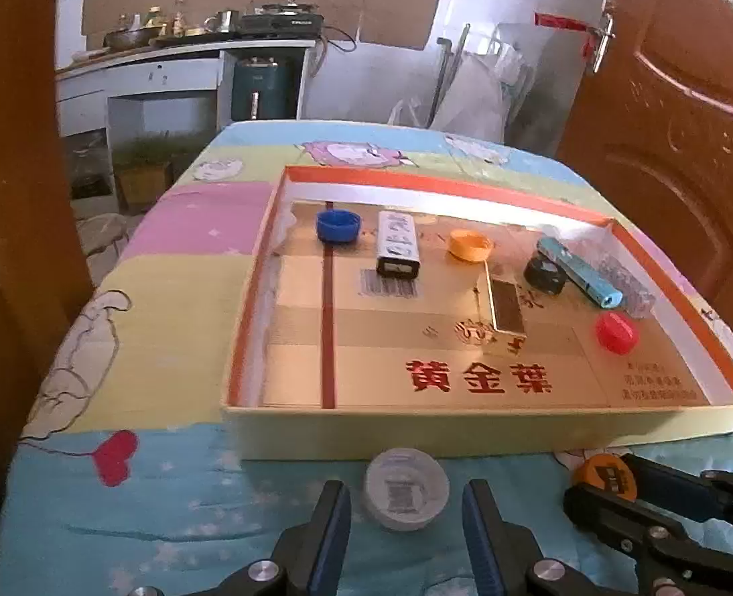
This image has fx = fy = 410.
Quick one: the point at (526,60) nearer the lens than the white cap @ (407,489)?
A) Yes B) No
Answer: B) No
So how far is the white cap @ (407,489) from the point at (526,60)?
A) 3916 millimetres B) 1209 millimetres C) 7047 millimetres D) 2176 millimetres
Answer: D) 2176 millimetres
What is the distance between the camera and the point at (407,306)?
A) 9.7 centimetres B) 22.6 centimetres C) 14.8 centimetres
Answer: B) 22.6 centimetres
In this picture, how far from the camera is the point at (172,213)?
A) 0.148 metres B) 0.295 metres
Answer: B) 0.295 metres
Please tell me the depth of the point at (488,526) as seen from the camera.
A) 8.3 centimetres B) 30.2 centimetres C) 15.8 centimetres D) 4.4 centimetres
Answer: A) 8.3 centimetres
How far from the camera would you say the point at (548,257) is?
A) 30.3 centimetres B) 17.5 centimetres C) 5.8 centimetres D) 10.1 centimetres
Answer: A) 30.3 centimetres
